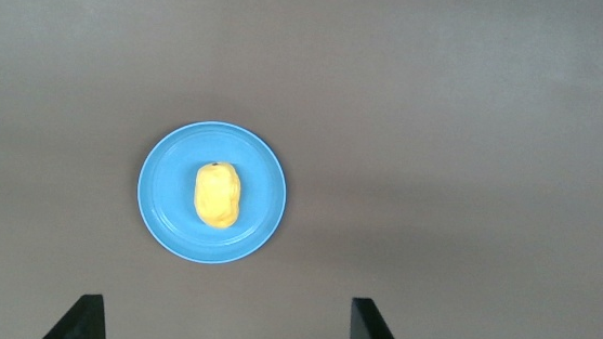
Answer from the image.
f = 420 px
> To line up with the yellow potato, should the gripper slide right or left?
left
> Is the gripper on the left-hand side of the light-blue plate at 195,145? True or false?
False.
